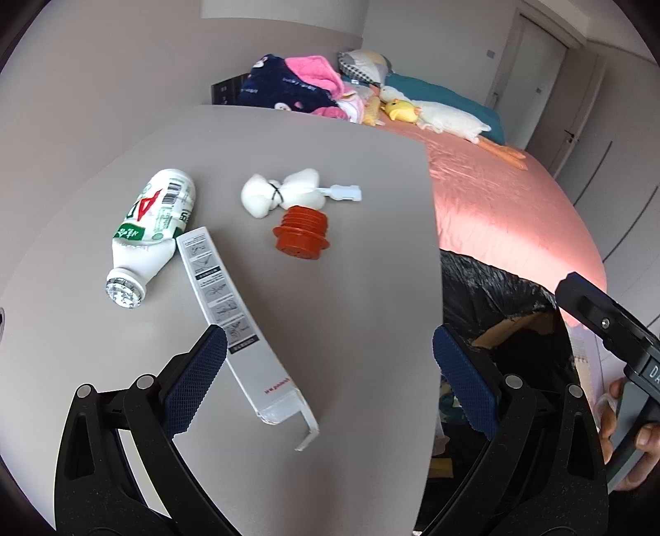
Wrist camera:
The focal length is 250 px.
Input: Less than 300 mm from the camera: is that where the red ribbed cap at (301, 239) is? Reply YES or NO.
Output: YES
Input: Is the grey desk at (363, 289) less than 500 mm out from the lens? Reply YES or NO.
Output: YES
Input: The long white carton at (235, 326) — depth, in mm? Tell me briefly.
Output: It's 138 mm away.
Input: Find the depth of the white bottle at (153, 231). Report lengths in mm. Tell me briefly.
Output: I'd say 171 mm.
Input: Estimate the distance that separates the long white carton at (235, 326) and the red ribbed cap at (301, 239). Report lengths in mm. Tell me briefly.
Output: Around 77 mm.
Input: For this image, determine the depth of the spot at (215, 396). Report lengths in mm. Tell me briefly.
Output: Somewhere near 132 mm.
